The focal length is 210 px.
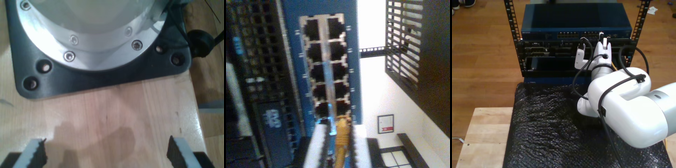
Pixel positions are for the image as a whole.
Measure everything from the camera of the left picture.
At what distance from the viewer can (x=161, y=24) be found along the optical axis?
161 millimetres

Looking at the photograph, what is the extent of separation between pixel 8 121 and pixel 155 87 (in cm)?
12.6

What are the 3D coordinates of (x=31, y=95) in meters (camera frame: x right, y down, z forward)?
(-0.066, 0.009, 0.175)

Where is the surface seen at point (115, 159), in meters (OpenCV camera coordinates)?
(0.003, 0.061, 0.179)

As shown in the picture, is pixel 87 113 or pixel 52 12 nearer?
pixel 52 12

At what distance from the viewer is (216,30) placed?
1022mm

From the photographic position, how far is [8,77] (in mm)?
181

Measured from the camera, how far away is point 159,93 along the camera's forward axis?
0.186 m

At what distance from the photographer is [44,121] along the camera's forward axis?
0.584 ft

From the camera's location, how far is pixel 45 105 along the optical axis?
0.589ft

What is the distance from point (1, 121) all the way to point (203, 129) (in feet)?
2.990

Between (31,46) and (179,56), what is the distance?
0.126m

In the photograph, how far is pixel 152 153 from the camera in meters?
0.181

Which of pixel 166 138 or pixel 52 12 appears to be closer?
pixel 52 12

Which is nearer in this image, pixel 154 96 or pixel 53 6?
pixel 53 6

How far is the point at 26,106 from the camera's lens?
17.9cm

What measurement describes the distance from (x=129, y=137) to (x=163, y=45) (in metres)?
0.080

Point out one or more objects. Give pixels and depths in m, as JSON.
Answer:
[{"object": "black robot base plate", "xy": [105, 80], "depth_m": 0.167}]
